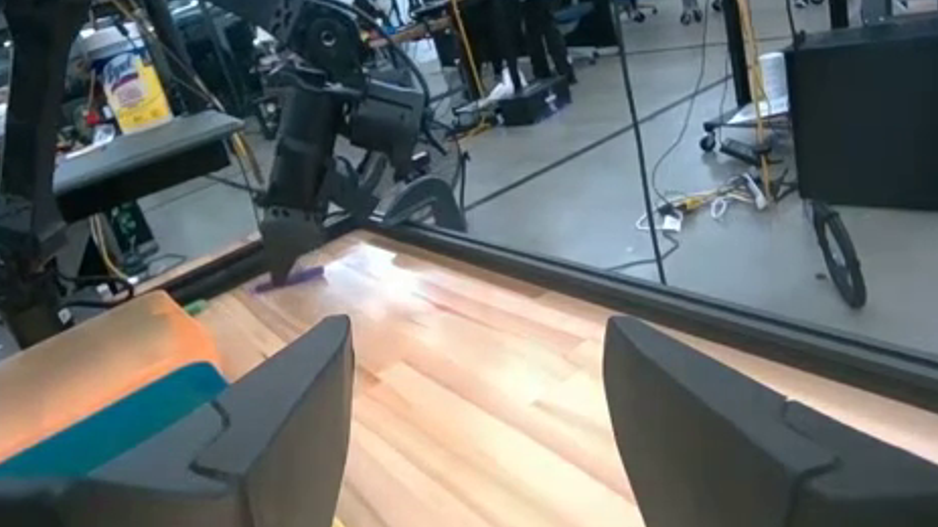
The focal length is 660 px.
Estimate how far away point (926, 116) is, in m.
1.840
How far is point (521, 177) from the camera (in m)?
3.442
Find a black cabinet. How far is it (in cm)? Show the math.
Location: (916, 120)
Opposite edges: (912, 15), (912, 209)
Size in the image = 209 - 15 = 194 px
Physical size: about 57.6 cm
Depth = focal length * physical size / size in the image = 660 * 57.6 / 194 = 196.0 cm
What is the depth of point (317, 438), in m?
0.080
